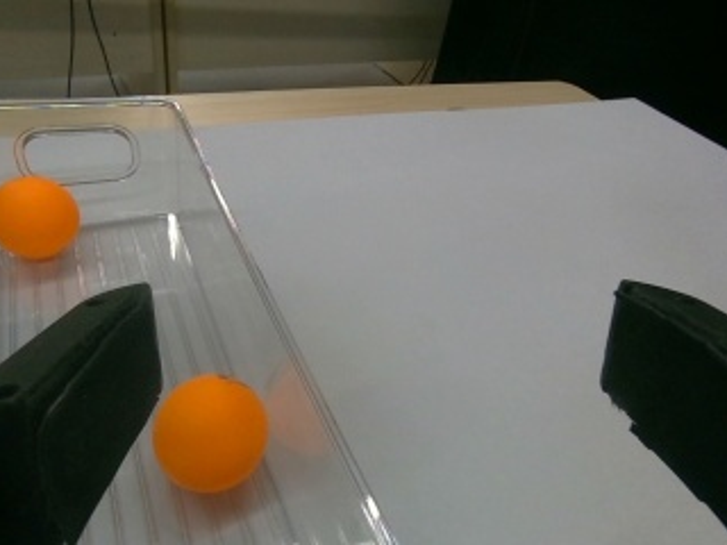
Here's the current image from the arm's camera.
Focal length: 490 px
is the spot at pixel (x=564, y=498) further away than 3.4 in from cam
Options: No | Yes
Yes
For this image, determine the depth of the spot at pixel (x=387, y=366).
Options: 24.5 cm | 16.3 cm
24.5 cm
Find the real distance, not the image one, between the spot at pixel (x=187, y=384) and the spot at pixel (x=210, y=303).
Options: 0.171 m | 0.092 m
0.092 m
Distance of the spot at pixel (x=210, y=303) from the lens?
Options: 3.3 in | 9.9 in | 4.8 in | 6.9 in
9.9 in
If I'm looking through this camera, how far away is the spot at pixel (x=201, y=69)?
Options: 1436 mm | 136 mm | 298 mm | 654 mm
1436 mm
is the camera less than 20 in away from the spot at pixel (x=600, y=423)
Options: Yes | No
Yes
